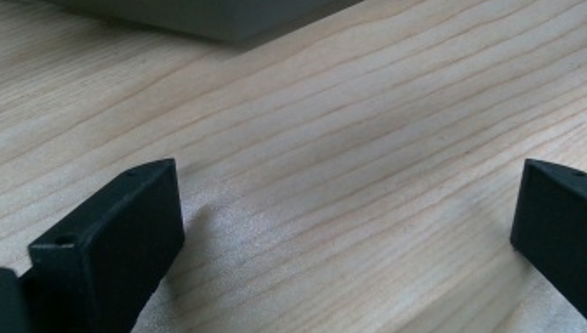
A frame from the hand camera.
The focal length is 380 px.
- Estimate the camera's range to the surface at x=309, y=299. Reply in plain English.
- The camera is 4.6 inches from the surface at x=309, y=299.
- Which would the camera see as farther away: the surface at x=328, y=25 or the surface at x=481, y=225? Reply in plain English.
- That's the surface at x=328, y=25.
- Do you think the surface at x=330, y=225 or the surface at x=483, y=81 is closer to the camera? Reply in plain English.
- It looks like the surface at x=330, y=225 is nearer.
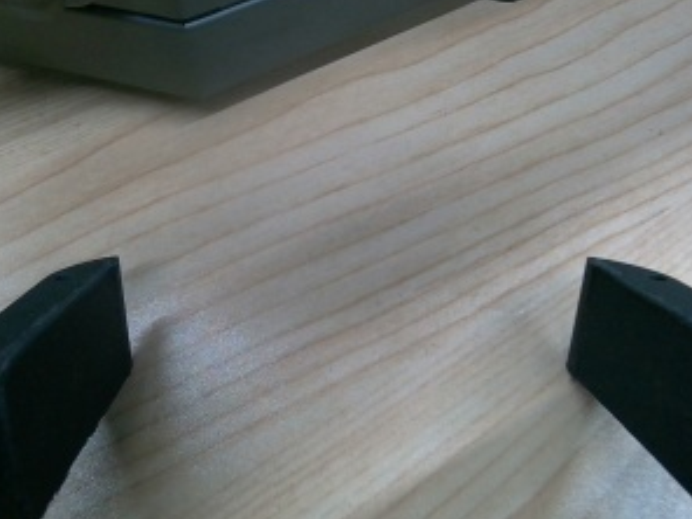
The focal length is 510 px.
- Estimate the camera's range to the surface at x=218, y=391. Reply in plain English.
- The camera is 4.8 inches from the surface at x=218, y=391.
- Which would the camera see as farther away: the surface at x=396, y=216 or the surface at x=620, y=90? Reply in plain English.
- That's the surface at x=620, y=90.
- Do you think the surface at x=569, y=78 or the surface at x=510, y=241 is closer to the camera? Reply in plain English.
- It looks like the surface at x=510, y=241 is nearer.
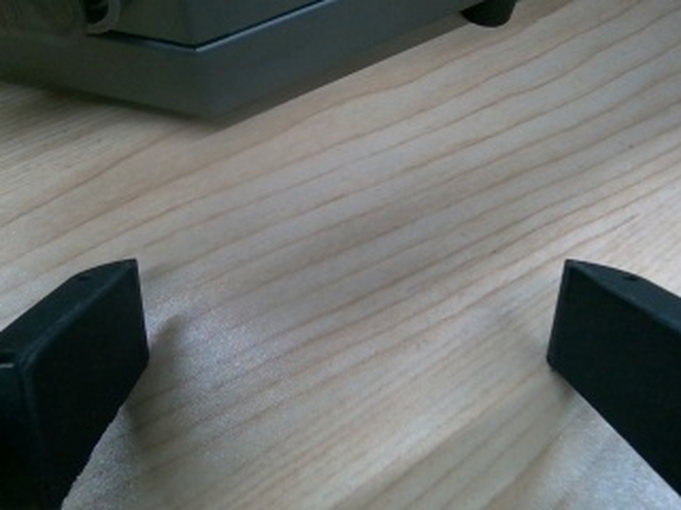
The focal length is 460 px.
- Estimate the camera's range to the surface at x=411, y=481. Reply in plain English.
- The camera is 4.5 inches from the surface at x=411, y=481.
